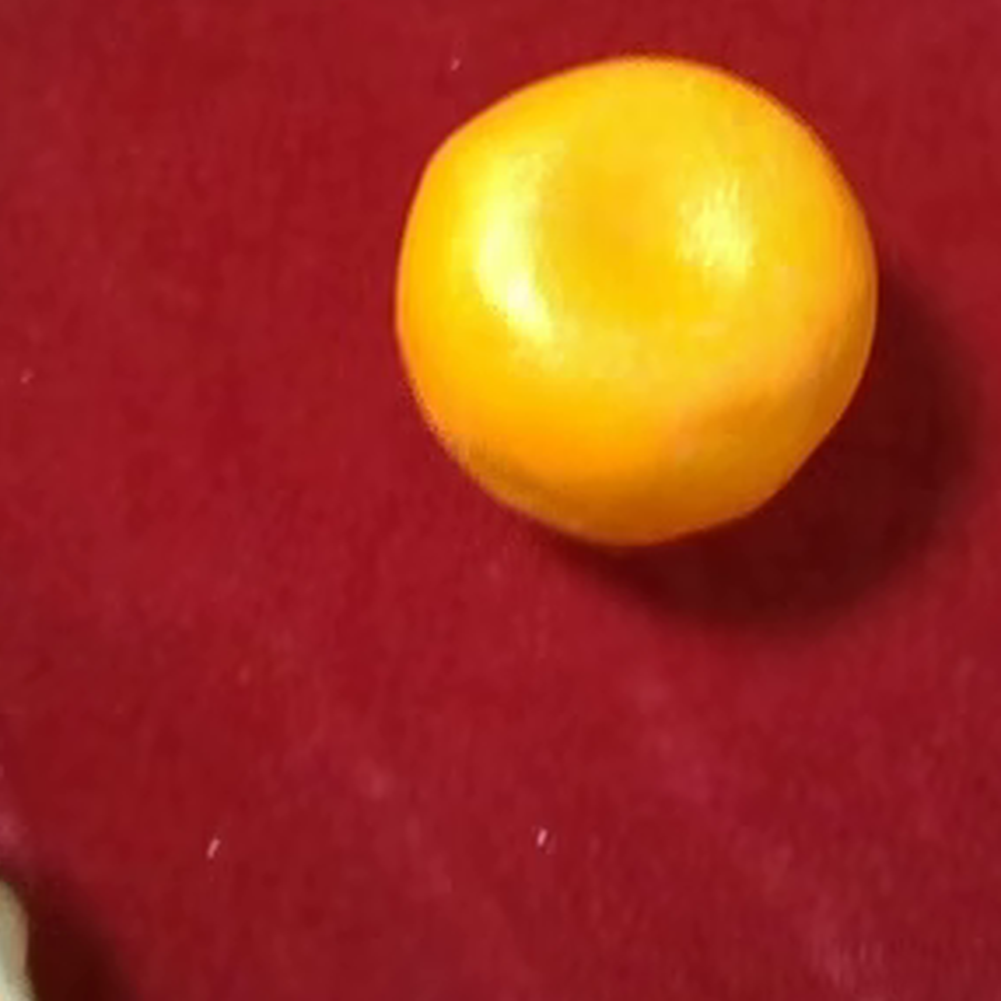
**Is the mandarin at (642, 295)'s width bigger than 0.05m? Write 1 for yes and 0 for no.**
1

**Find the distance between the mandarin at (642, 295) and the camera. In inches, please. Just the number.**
12.0

